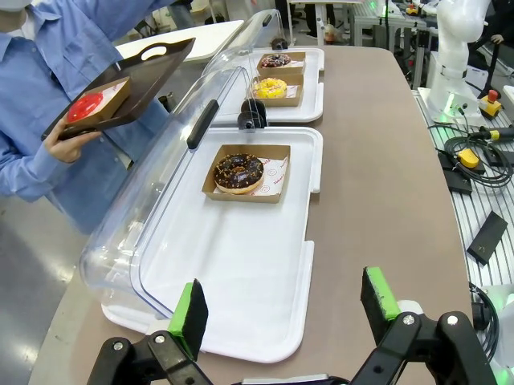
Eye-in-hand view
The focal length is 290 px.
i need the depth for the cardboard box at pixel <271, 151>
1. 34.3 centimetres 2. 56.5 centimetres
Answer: 2
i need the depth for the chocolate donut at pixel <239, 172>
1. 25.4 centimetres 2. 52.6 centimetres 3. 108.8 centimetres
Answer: 2
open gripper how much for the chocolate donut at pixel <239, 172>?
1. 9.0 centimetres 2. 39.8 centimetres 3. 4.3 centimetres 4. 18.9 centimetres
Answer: 1
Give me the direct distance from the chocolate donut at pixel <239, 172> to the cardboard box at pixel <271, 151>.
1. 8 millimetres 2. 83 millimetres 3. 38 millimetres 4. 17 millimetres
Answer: 2
